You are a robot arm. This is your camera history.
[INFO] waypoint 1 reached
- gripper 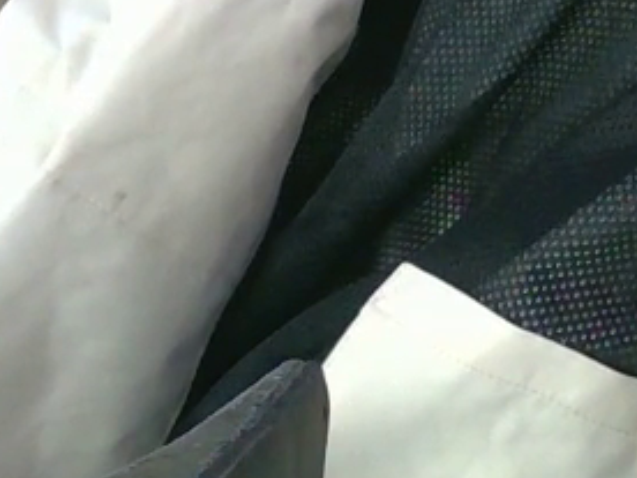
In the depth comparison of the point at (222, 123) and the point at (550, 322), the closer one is the point at (550, 322).
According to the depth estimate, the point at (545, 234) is 252 millimeters from the camera.
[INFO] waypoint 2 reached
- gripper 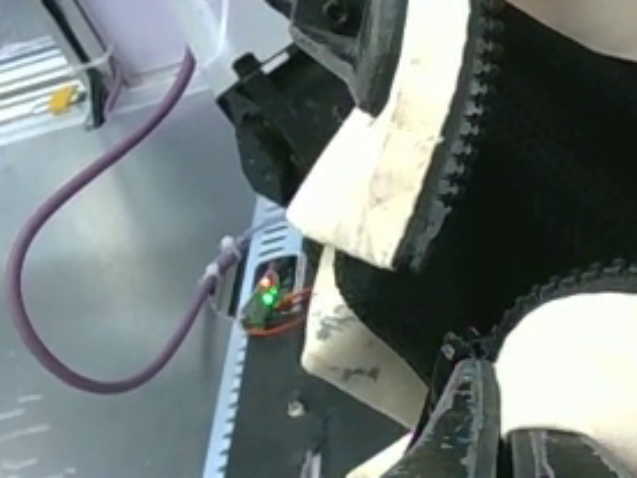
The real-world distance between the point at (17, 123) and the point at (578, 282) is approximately 862 millimeters.
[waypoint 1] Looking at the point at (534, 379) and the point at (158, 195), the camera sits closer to the point at (534, 379).
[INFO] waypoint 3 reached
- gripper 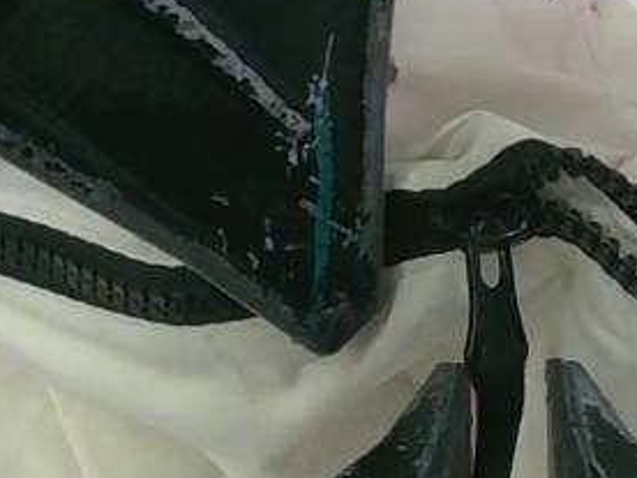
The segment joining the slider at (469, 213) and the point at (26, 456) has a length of 172 millimeters.
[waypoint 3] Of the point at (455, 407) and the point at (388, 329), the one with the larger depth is the point at (388, 329).
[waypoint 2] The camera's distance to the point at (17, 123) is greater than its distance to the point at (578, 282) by 804 millimeters.
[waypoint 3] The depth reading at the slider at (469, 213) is 146 millimeters.
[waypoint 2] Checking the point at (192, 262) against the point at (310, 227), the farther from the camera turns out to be the point at (192, 262).
